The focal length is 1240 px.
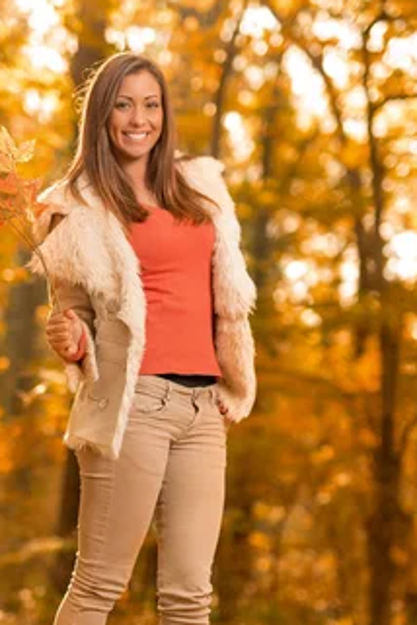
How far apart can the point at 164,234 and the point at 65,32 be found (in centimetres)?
516

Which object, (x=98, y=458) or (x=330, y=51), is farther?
(x=330, y=51)

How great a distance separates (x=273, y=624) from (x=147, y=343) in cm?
885

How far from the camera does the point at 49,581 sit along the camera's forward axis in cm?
956

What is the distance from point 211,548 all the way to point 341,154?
7308mm

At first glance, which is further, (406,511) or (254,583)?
(254,583)

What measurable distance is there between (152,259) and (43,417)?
7.94m

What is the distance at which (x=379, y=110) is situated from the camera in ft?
30.8

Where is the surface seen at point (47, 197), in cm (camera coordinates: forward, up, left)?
(377, 35, 49)

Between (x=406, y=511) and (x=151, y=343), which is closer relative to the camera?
(x=151, y=343)

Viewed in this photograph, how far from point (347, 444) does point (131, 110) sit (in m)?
7.78

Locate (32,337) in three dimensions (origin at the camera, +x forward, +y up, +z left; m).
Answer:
(16.77, -0.34, 2.40)

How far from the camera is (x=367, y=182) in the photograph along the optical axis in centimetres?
1319

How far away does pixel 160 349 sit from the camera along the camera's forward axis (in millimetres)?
3647

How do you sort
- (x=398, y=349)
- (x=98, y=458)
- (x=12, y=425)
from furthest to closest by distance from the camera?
(x=12, y=425) → (x=398, y=349) → (x=98, y=458)

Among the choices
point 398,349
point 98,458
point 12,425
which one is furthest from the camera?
point 12,425

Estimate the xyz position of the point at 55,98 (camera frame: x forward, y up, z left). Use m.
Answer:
(9.31, 1.60, 1.15)

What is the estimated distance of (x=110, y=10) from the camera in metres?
7.63

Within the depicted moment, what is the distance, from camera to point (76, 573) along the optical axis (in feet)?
12.0

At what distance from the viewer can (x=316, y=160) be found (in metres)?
13.2

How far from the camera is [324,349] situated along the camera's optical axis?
11.1 m

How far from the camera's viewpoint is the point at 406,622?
11.6 m

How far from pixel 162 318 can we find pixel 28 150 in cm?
62
